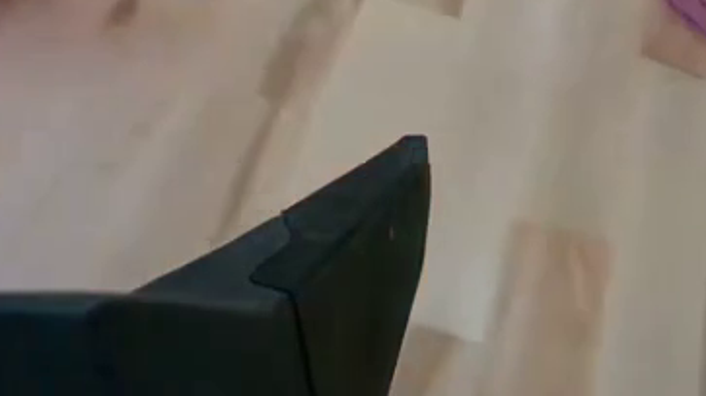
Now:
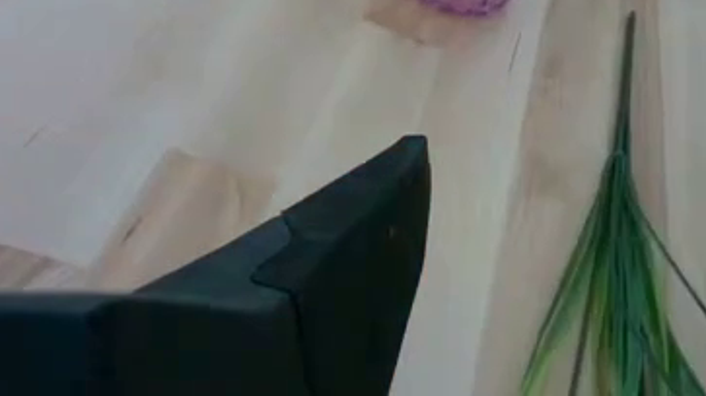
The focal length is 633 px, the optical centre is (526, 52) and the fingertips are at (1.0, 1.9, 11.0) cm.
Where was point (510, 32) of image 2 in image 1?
out of view
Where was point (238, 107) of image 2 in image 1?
[557, 166]
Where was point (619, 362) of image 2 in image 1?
out of view
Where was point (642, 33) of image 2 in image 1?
out of view
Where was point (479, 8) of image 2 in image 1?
out of view
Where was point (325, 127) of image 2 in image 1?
[634, 180]
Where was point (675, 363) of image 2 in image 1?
out of view
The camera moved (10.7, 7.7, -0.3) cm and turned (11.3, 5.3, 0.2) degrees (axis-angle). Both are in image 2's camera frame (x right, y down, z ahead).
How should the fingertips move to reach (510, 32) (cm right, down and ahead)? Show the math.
Same point in image 1: out of view, so can't triangulate
Depth ≈ 33.3 cm
Right of the camera = (x - centre x) × depth / focal length = (510 - 526) × 33.3 / 633 = -0.8 cm
Down from the camera = (y - centre y) × depth / focal length = (32 - 52) × 33.3 / 633 = -1.1 cm
Offset = (right, down, depth) - fingertips = (-0.8, -1.1, 33.3) - (1.0, 1.9, 11.0) = (-1.8, -3.0, 22.3) cm
Is that point where the fingertips would close? no
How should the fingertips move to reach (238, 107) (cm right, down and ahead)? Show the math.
Same point in image 1: (557, 166)
Lens distortion: small
With the camera's turn undone = (557, 166) rotated by (-11.3, -5.3, -0.2) degrees = (499, 301)
Parallax in x = 499 - 238 = 261 px
Pixels from centre = 499 - 526 = -27 px
Depth = (focal length × move right - pixels from centre × move ahead) / parallax = (633 × 10.7 - (-27) × (-0.3)) / 261 = (6773.1 - 8.1) / 261 = 6765 / 261 = 25.9 cm
Right of the camera = (x - centre x) × depth / focal length = (238 - 526) × 25.9 / 633 = -11.8 cm
Down from the camera = (y - centre y) × depth / focal length = (107 - 52) × 25.9 / 633 = 2.3 cm
Offset = (right, down, depth) - fingertips = (-11.8, 2.3, 25.9) - (1.0, 1.9, 11.0) = (-12.8, 0.4, 14.9) cm
Is that point where the fingertips would close? no
